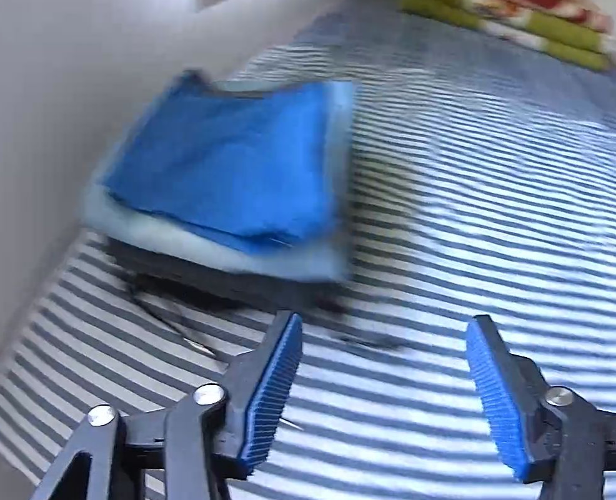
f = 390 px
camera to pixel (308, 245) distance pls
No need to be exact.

31 centimetres.

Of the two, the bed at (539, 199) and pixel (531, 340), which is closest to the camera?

Pixel (531, 340).

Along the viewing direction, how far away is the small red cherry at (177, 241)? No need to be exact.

I can't find the small red cherry in this picture.

